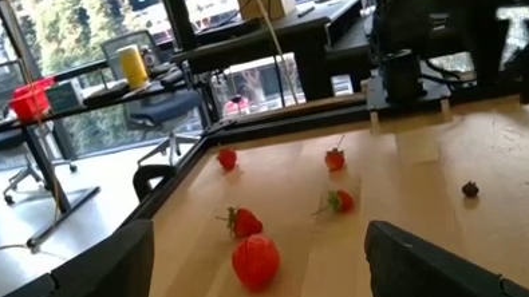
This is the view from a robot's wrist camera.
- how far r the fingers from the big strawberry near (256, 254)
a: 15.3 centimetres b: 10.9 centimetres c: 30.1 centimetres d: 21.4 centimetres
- c: 30.1 centimetres
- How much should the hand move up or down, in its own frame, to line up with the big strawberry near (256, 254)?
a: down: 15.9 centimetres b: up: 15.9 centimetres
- a: down: 15.9 centimetres
